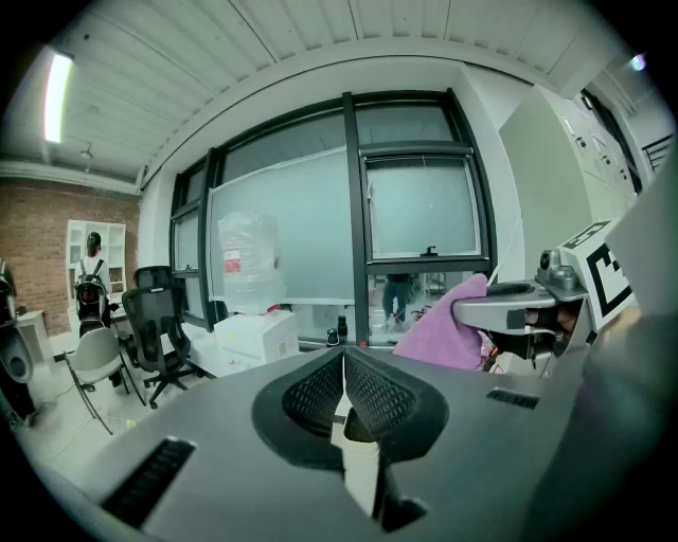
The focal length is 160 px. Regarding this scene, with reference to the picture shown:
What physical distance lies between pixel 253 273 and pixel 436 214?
114.4 cm

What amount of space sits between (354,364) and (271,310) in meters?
0.700

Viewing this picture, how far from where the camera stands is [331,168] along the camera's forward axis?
1.124 metres

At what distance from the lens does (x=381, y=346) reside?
1.082 metres

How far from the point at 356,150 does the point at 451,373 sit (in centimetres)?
130.7

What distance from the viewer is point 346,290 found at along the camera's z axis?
1.153 metres

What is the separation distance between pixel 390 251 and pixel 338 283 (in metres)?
0.432

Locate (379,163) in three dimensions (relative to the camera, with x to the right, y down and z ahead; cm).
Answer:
(28.7, -78.3, 102.2)

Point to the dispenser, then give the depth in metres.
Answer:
[253, 333], 0.546 metres

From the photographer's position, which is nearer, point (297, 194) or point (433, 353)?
point (433, 353)

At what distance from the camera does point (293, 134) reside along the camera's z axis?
48.86 inches

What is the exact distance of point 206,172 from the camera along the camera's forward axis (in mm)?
1347

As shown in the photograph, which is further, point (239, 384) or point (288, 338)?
point (288, 338)

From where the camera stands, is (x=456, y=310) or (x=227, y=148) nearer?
(x=456, y=310)

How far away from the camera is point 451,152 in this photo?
857 millimetres

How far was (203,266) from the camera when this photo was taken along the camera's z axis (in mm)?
1447

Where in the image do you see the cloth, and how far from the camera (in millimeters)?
[450, 333], 145 millimeters

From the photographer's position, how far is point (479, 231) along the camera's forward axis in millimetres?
886

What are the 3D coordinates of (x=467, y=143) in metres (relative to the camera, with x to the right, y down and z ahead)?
(0.945, -0.947, 0.805)
